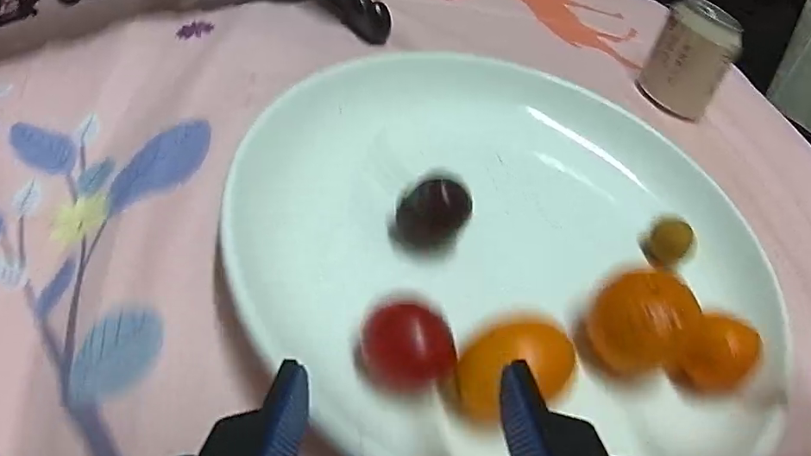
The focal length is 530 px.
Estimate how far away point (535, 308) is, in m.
0.215
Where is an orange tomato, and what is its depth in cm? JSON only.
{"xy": [543, 348], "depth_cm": 16.1}
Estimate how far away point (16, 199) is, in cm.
19.6
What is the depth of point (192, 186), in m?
0.219
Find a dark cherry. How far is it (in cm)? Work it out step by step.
Position in the image: (434, 212)
Opposite edges: (405, 246), (457, 178)
Size in pixels = √((457 - 405)² + (246 - 178)²) = 86 px
Physical size ≈ 3.6 cm
Depth = focal length × physical size / size in pixels = 530 × 3.6 / 86 = 22.2 cm
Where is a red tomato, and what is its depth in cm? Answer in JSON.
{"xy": [408, 345], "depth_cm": 15.9}
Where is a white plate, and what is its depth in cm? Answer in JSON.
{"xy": [488, 121], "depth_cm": 28.8}
